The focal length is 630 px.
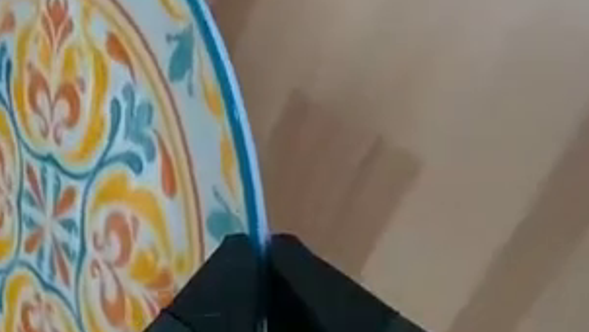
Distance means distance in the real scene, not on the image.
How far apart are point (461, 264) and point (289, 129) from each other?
63 mm

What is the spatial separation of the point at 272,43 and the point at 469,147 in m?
0.065

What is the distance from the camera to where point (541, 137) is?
180 millimetres

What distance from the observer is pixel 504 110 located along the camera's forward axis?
0.594 feet

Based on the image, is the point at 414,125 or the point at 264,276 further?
the point at 414,125

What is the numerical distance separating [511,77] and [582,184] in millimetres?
33

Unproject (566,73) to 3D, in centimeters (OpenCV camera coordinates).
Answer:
(6.9, -2.4, 17.6)

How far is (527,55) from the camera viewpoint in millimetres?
178

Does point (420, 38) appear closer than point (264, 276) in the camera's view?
No

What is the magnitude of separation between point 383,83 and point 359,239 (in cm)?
4.7

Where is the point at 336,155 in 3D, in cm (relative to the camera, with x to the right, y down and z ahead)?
(1.2, -0.3, 19.5)

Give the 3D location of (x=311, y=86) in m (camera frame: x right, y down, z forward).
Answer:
(0.004, -0.024, 0.194)

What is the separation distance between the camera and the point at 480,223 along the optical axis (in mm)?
186

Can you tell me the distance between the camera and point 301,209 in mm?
200

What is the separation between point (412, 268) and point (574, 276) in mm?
41

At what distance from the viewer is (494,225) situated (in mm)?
185

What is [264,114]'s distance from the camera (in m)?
0.200

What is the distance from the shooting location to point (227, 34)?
0.200 m

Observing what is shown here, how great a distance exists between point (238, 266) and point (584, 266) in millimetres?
122

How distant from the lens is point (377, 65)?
0.189m
